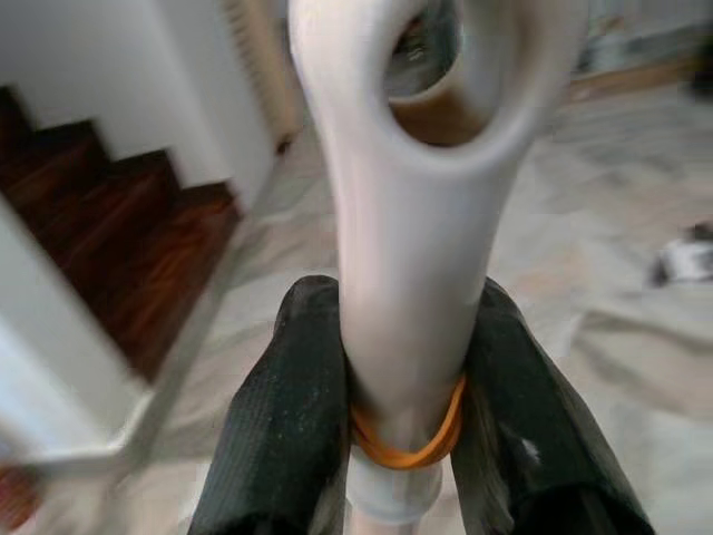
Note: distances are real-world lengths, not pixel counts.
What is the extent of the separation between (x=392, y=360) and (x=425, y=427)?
1.5 cm

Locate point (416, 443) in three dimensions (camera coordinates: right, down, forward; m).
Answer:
(0.009, 0.029, 0.074)

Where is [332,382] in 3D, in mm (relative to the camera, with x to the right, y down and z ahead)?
(-4, 16, 63)

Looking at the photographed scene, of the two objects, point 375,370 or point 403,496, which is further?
point 403,496

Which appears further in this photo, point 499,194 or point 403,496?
point 403,496

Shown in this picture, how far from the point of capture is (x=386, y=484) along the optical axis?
0.08 meters

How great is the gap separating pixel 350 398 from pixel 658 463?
0.98 m

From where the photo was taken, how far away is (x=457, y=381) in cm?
7.0

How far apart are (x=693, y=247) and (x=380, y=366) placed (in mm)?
1372

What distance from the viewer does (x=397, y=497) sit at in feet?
0.29

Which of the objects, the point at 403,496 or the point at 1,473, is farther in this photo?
the point at 1,473

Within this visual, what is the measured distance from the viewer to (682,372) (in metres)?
0.92

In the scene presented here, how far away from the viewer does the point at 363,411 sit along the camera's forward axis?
72 mm

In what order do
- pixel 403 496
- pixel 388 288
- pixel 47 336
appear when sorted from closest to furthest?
1. pixel 388 288
2. pixel 403 496
3. pixel 47 336

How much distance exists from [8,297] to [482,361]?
1.00 meters

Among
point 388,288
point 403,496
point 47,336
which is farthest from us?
point 47,336

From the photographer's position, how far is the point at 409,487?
0.09 meters

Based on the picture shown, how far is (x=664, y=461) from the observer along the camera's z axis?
0.82 meters

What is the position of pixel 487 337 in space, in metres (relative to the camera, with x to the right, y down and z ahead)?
(0.019, 0.011, 0.070)

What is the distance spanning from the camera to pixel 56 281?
901 millimetres

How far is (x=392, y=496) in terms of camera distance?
0.289ft
